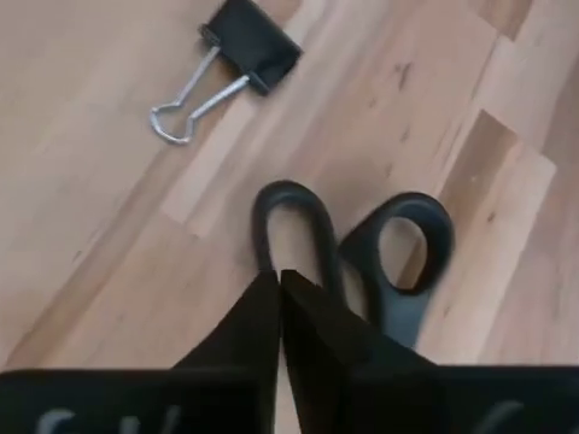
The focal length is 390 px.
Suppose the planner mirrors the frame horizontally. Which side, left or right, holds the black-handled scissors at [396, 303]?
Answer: Left
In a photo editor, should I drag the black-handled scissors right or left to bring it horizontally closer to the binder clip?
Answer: Left
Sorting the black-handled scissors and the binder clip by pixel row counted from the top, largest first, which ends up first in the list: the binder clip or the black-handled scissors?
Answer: The black-handled scissors
